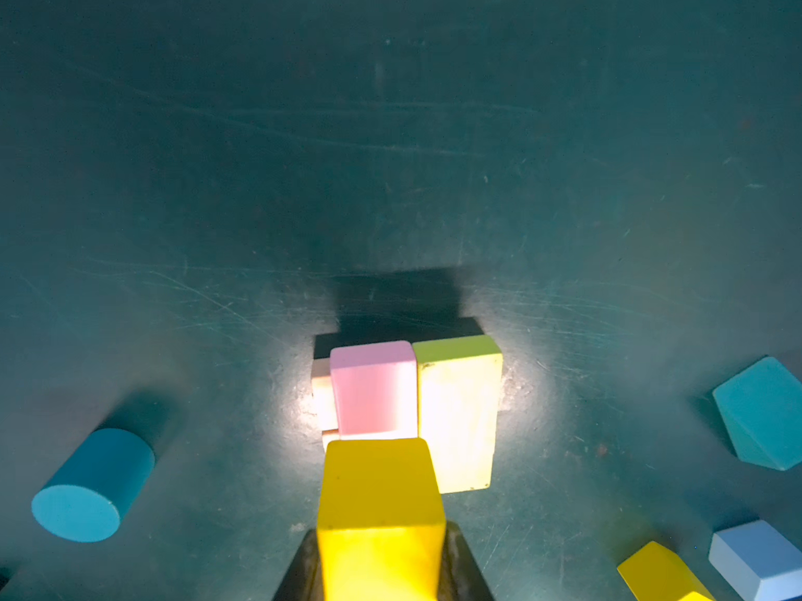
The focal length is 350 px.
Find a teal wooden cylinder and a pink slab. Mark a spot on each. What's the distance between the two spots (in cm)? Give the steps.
Teal wooden cylinder: pixel (82, 504), depth: about 13.3 cm
Pink slab: pixel (374, 371), depth: about 12.2 cm
Gap across the image: about 12.1 cm
Depth gap = 13.3 - 12.2 = 1.1 cm
Distance = sqrt(gap across the image^2 + depth gap^2) = sqrt(12.1^2 + 1.1^2) = 12.1 cm
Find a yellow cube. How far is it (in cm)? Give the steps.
Position in the image: (381, 519)
Edge pixels: (316, 528), (445, 524)
Apparent size = sqrt((445 - 316)^2 + (528 - 524)^2) = 129 px
Real size: about 3.0 cm
Depth = focal length * real size / apparent size = 350 * 3.0 / 129 = 8.1 cm
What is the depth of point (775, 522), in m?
0.23
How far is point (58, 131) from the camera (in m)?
0.11
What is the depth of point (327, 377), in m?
0.14
